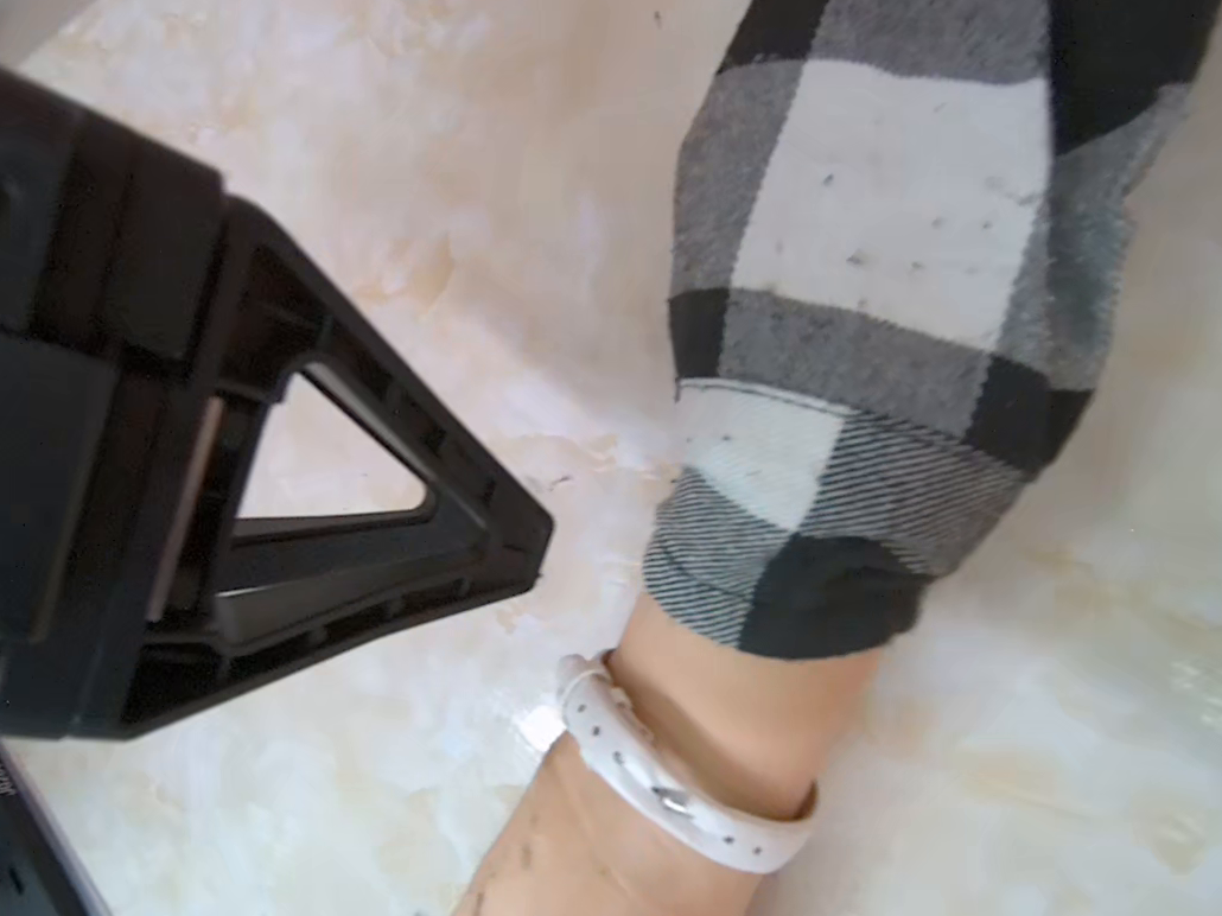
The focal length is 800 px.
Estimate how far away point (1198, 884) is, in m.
0.143
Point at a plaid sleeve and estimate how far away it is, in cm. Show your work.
Position in the image: (939, 113)
Endpoints: (683, 151), (1114, 291)
Size in the image = √((1114 - 683)² + (291 - 151)²) = 453 px
Real size ≈ 6.9 cm
Depth = focal length × real size / size in the image = 800 × 6.9 / 453 = 12.2 cm
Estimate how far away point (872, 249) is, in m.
0.119
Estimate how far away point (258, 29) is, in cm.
27.7
